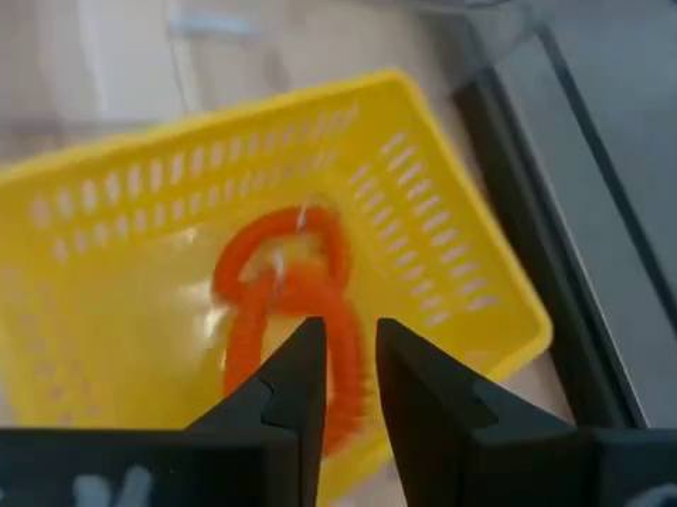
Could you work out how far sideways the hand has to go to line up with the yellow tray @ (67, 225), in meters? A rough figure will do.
0.08 to the left
